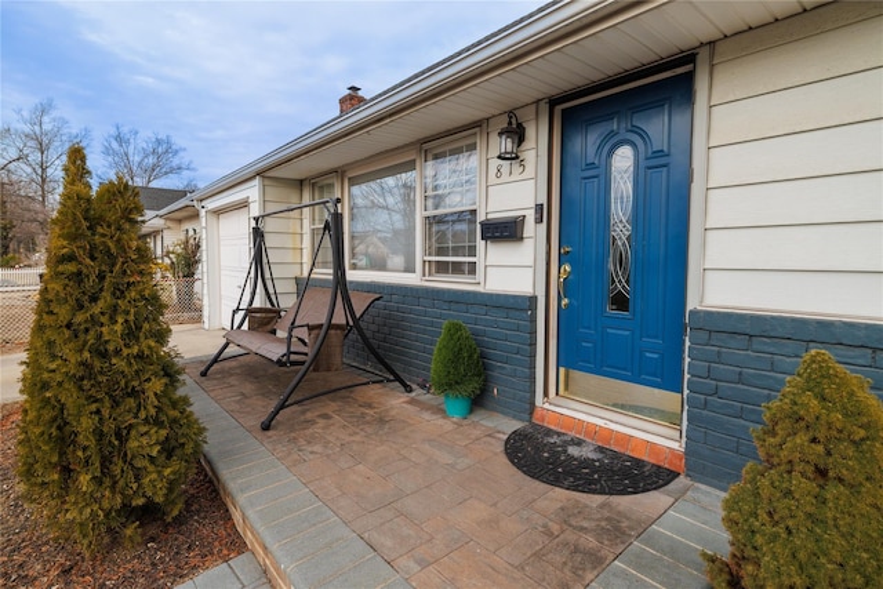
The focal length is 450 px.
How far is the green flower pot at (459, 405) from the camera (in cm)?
324.8
